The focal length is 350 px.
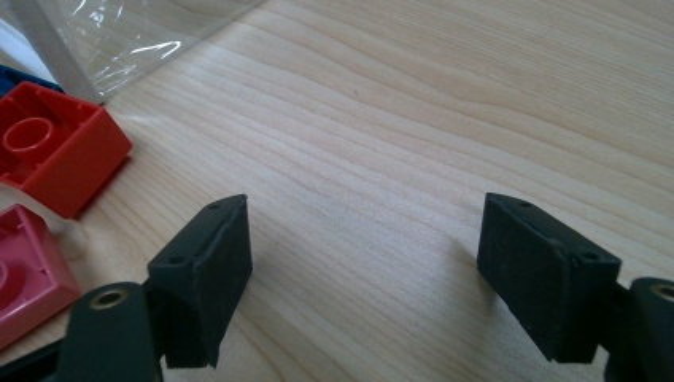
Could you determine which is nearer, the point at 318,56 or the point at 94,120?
the point at 94,120

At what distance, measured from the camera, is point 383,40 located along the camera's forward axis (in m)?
0.16

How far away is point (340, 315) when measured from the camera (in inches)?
3.81

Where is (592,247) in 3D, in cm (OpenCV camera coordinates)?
(4.6, 1.0, 6.2)

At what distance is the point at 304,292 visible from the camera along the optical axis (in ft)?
0.33

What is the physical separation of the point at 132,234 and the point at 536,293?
0.366ft

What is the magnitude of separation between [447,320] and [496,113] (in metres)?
0.08

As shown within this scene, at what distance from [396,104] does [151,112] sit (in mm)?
96

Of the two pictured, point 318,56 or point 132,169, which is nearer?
point 132,169

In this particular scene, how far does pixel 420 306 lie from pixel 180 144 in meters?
0.10

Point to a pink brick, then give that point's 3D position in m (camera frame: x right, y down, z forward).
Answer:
(24, 276), at (-0.087, 0.024, 0.096)

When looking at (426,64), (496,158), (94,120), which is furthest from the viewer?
(426,64)

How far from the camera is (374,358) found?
9.1 centimetres

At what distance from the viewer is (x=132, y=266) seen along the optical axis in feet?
0.34

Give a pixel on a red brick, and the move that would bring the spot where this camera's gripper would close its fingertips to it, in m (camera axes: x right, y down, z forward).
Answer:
[54, 147], offset (-0.095, -0.020, -0.008)

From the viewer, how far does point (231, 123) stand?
0.13 meters

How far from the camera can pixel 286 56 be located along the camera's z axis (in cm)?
15.1

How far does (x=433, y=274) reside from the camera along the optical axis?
0.338ft

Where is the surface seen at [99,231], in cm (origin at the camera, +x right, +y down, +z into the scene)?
(-7.5, 1.3, 10.9)
